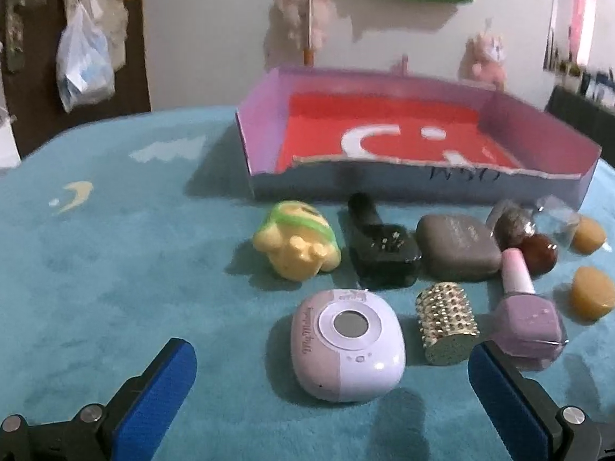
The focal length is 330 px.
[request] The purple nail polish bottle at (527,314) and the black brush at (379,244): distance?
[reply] Best guess: 8.5cm.
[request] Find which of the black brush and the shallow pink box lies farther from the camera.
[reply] The farther one is the shallow pink box.
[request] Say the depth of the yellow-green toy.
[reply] 15.6cm.
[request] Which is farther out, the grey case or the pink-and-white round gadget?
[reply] The grey case, it's more distant.
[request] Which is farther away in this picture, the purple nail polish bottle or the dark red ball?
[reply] I think the dark red ball.
